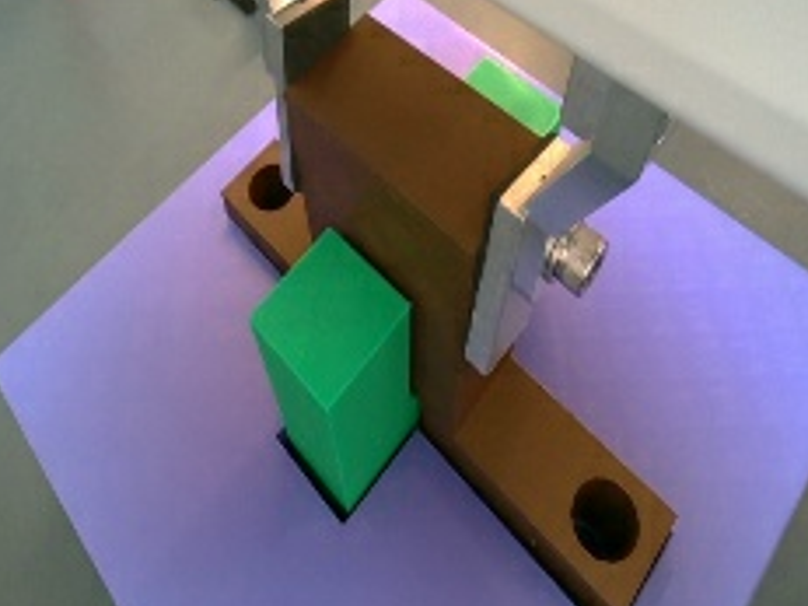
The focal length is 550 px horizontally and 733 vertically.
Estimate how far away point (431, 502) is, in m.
0.176
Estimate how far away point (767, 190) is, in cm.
27.9
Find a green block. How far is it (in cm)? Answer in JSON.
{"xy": [334, 334], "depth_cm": 13.8}
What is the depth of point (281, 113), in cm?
15.5
